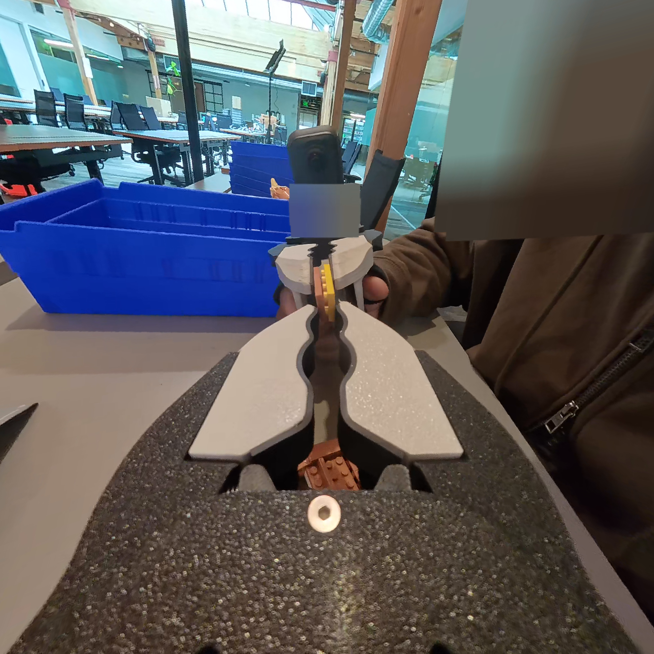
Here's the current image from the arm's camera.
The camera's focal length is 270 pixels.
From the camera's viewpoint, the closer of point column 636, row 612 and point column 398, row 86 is point column 636, row 612.
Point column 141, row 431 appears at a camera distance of 206 millimeters.
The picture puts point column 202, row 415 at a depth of 73 millimeters.
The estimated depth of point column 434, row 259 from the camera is 384 millimeters.
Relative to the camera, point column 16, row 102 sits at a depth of 3932 millimeters.
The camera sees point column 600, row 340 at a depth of 210 millimeters.
